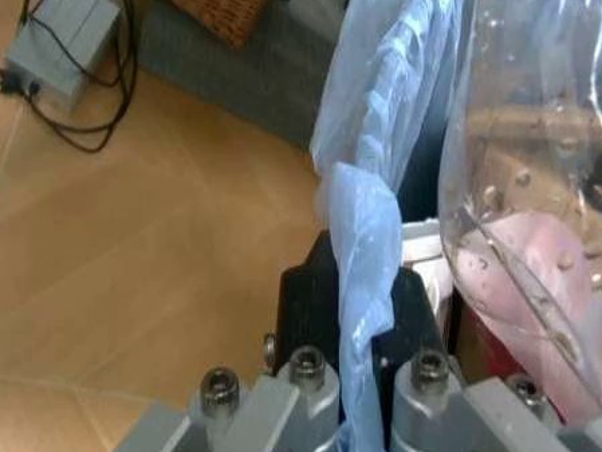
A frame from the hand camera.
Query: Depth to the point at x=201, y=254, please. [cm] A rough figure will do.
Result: Approx. 98 cm.
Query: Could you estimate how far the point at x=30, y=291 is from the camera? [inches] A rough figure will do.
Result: Approx. 31 in.
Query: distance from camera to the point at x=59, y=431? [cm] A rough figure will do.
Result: Approx. 72 cm.
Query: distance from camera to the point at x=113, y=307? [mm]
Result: Approx. 843 mm.
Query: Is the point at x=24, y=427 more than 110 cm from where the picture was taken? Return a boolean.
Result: False
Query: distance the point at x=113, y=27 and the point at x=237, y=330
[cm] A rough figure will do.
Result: Approx. 61 cm.
